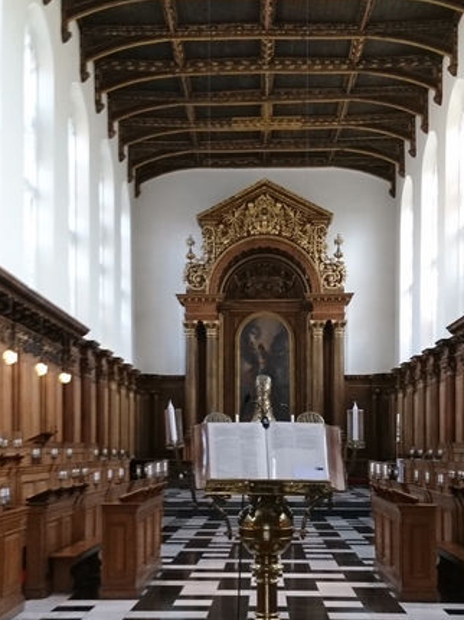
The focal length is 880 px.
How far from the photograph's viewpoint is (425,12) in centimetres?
2034

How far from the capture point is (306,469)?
4217 mm

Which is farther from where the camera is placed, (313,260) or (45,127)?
(313,260)

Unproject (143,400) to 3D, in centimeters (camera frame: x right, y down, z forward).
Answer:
(-286, 292, 2813)

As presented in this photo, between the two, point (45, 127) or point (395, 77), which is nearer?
point (45, 127)

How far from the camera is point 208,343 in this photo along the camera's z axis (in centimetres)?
2695

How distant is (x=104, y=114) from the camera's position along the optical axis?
23.7m

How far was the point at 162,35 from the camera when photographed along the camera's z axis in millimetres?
20643

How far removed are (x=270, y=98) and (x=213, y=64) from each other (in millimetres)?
2243

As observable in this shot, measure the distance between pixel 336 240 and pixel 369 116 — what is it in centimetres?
365

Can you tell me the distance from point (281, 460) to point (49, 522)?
6467mm

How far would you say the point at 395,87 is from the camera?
24.0 meters

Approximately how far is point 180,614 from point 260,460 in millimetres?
4759

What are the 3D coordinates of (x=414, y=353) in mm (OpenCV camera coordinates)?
(5195, 1273, 25009)

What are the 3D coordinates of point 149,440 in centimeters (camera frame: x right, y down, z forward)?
(-271, 427, 2841)

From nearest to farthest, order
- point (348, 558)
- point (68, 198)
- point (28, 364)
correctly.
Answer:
point (348, 558)
point (28, 364)
point (68, 198)

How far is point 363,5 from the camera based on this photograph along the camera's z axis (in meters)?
19.6

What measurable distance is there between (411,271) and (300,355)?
439 centimetres

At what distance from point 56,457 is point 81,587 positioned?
717 cm

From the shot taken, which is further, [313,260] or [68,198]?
[313,260]

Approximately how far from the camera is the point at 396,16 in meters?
20.6

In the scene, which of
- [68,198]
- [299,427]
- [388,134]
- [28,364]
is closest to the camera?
[299,427]

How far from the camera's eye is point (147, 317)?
28701mm
